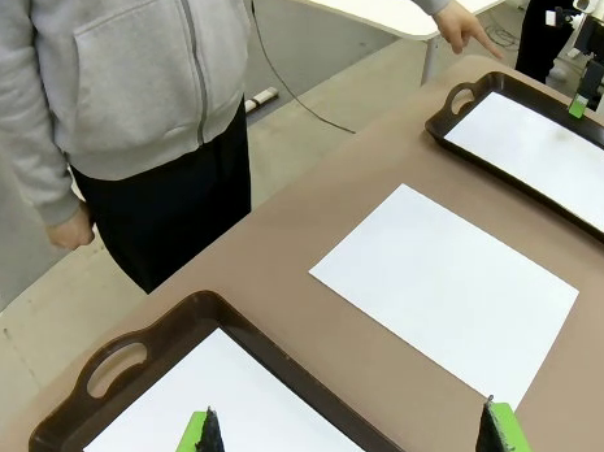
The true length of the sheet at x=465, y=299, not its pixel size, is 29.4 cm.
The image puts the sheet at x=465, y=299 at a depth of 56.9 cm.
